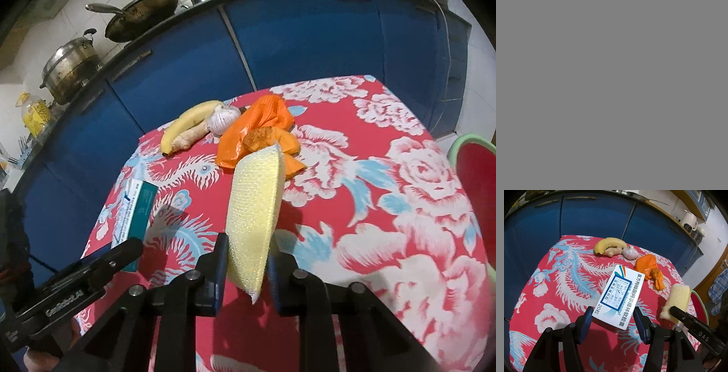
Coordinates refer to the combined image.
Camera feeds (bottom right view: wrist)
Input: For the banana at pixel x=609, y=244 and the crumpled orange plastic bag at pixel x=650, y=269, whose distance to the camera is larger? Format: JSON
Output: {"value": "banana"}
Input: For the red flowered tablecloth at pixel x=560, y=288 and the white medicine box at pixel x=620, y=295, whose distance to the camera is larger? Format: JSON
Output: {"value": "red flowered tablecloth"}
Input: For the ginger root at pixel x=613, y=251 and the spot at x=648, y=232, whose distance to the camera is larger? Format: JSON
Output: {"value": "spot at x=648, y=232"}
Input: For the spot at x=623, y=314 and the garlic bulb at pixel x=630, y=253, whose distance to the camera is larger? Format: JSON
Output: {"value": "garlic bulb at pixel x=630, y=253"}
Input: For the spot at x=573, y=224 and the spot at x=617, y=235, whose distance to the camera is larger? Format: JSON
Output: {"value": "spot at x=617, y=235"}
